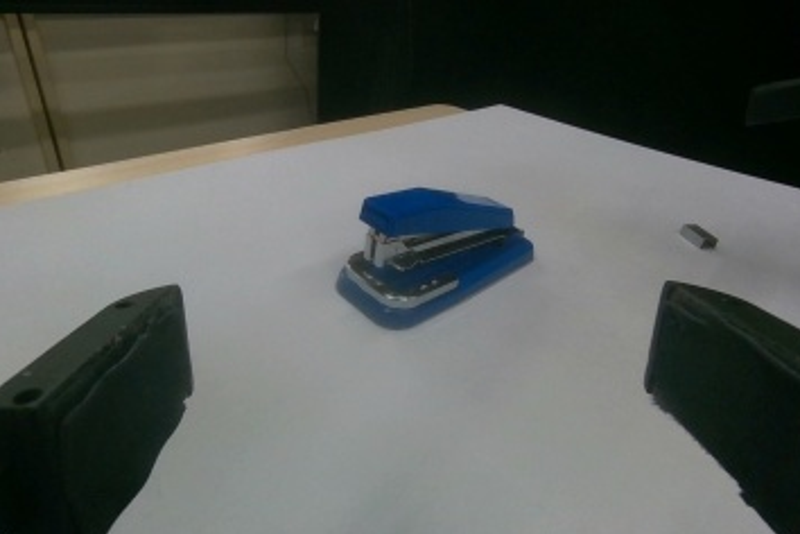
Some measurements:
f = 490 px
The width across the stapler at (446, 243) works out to 70 mm.
